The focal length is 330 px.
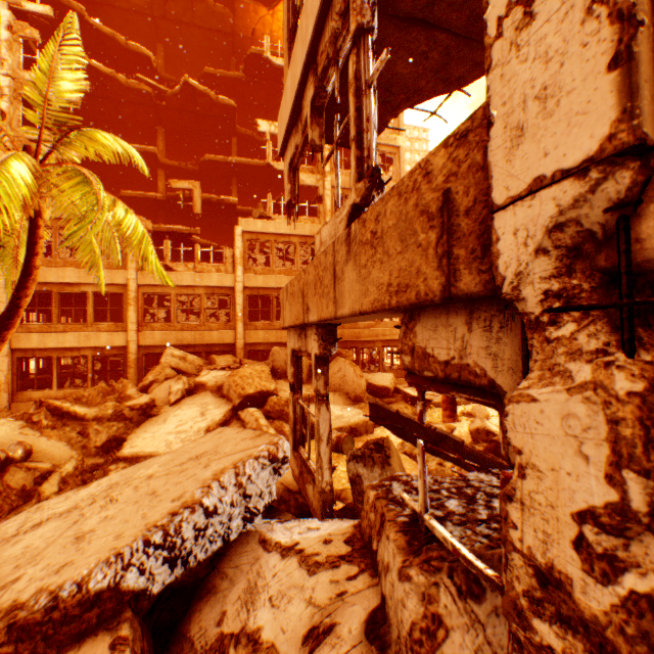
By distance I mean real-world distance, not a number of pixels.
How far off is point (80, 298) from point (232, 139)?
16031mm

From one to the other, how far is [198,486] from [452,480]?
2.17m

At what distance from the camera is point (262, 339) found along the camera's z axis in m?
17.6

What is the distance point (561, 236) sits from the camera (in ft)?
2.75

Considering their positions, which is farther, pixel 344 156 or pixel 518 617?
pixel 344 156

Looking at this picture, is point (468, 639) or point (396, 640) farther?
point (396, 640)

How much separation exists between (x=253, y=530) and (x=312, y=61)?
4.99 m

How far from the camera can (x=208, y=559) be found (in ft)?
9.10

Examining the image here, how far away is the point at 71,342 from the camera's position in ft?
49.6

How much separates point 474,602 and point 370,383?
42.6 ft

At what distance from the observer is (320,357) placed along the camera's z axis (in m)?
3.89

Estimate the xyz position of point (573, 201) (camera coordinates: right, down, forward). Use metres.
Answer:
(0.59, -0.30, 0.78)

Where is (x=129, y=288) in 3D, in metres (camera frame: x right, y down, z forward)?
(-9.56, -1.85, 15.81)

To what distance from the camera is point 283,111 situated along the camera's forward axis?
5148mm

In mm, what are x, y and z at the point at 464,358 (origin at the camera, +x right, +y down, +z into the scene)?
(589, 134, 1401)

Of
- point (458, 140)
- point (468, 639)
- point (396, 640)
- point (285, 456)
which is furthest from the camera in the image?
point (285, 456)

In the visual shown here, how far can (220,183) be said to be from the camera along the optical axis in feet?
83.5

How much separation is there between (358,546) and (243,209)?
2317 cm

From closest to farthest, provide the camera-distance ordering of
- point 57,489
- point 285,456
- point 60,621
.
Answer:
point 60,621 → point 285,456 → point 57,489

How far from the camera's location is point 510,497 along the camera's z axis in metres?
0.97

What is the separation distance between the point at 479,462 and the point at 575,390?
4.36m

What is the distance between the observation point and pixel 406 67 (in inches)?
165

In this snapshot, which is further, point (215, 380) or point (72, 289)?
point (72, 289)
